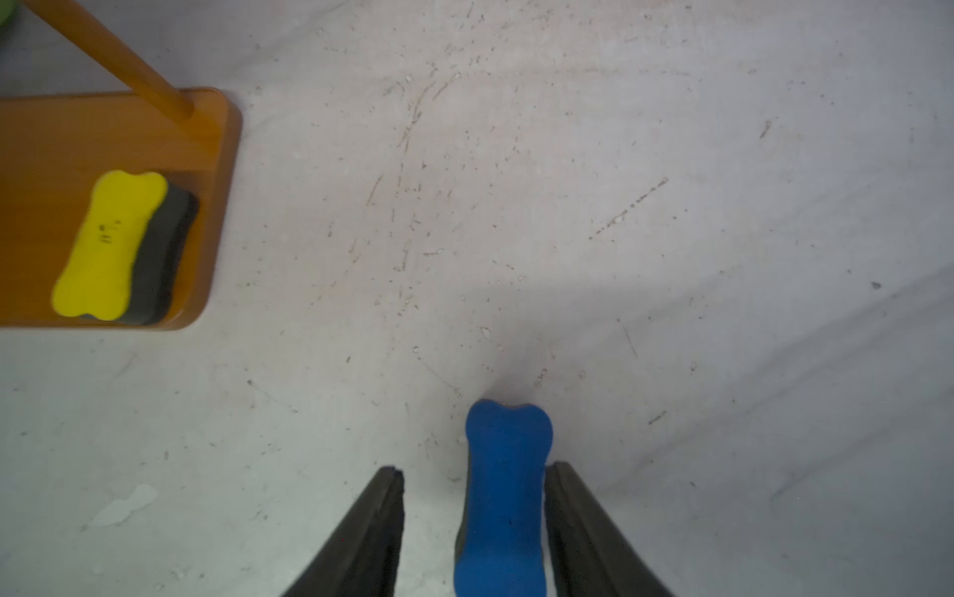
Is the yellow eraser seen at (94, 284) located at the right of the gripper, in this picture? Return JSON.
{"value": false}
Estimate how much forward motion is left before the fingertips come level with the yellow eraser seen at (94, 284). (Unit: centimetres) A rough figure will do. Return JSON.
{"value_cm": 8}
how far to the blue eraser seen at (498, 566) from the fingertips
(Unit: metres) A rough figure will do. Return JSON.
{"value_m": 0.06}
